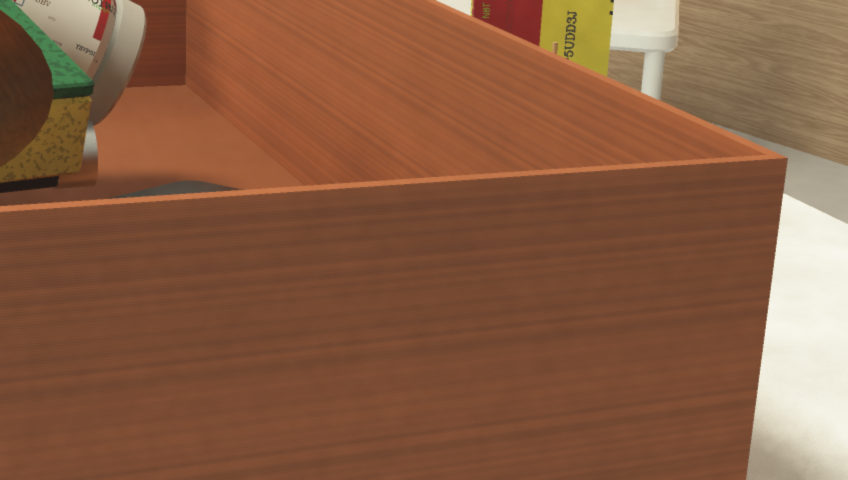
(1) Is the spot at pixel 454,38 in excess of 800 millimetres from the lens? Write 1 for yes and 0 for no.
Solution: 0
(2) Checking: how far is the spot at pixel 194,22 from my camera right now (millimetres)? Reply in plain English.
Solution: It's roughly 958 millimetres from the lens.
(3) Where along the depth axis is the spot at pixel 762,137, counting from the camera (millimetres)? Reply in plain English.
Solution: It's 3578 millimetres away.
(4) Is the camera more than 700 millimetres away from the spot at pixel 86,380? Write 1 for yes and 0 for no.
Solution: 0
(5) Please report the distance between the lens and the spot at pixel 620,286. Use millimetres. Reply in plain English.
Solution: I'd estimate 428 millimetres.
